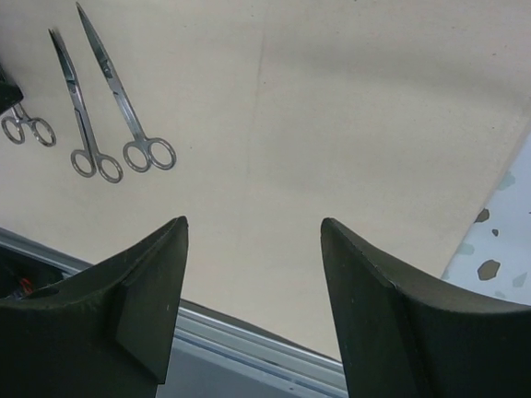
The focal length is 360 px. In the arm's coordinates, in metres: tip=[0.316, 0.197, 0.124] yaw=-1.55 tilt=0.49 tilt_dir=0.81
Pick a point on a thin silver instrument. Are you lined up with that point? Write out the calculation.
Thin silver instrument: at (90, 153)
Where the gripper would land: (315, 128)
Offset right in the picture: about -0.204 m
Offset up in the picture: about -0.055 m
Picture right, in the arm's axes = (cos(yaw), sin(yaw)) = (cos(-1.55), sin(-1.55)) = (0.021, -1.000)
Picture up, in the arm's axes = (-sin(yaw), cos(yaw)) = (1.000, 0.021)
Move = offset right * picture right + offset up * picture up = -0.204 * (0.021, -1.000) + (-0.055) * (1.000, 0.021) = (-0.059, 0.203) m
Target = tip + move = (0.316, 0.197) + (-0.059, 0.203) = (0.257, 0.400) m
Length of the move = sqrt((-0.059)^2 + 0.203^2) = 0.211 m
Lined up (within 0.02 m)? 0.211 >= 0.02, so no
